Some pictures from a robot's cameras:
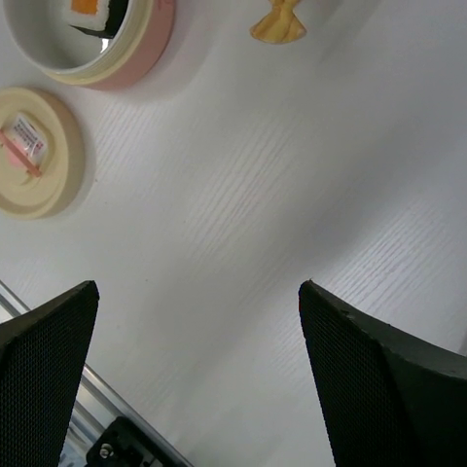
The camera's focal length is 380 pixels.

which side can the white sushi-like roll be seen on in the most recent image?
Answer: left
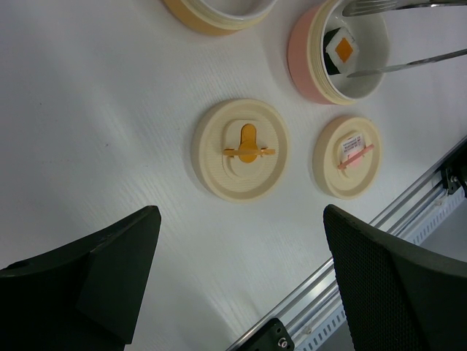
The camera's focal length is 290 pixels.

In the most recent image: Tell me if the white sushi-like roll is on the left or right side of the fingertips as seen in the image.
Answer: right
